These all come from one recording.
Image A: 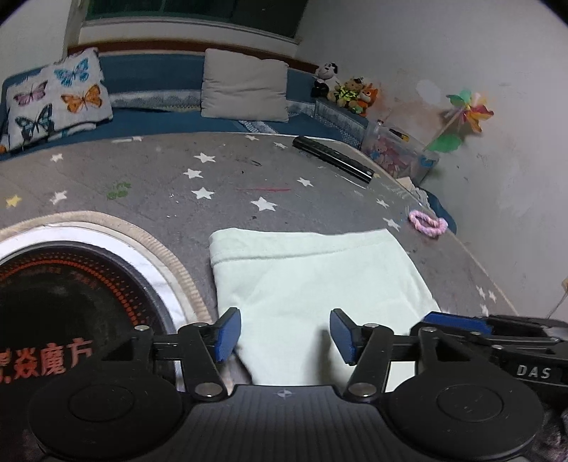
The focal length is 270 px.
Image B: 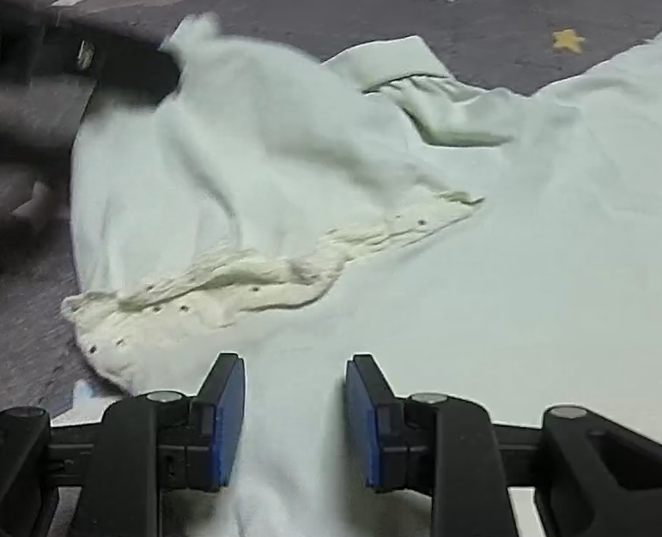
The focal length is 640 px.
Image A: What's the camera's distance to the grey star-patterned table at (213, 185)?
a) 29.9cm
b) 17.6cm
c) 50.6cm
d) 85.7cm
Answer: a
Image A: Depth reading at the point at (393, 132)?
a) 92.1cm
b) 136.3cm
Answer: b
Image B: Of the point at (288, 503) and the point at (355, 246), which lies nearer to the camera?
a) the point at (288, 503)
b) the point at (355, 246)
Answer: a
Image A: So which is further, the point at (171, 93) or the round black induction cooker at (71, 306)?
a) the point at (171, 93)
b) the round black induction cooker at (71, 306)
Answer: a
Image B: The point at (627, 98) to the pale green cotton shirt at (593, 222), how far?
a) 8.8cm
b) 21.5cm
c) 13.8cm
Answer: a
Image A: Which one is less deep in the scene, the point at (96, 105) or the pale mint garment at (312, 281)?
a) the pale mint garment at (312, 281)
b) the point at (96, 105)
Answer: a
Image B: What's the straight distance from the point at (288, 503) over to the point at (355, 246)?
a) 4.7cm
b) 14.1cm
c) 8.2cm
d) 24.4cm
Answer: c
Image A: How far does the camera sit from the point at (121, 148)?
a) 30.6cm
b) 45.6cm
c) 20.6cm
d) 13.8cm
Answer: a
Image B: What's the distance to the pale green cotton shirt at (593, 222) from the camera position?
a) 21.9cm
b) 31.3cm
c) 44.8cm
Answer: a
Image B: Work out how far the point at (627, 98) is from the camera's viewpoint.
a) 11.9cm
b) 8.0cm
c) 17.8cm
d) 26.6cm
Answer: d
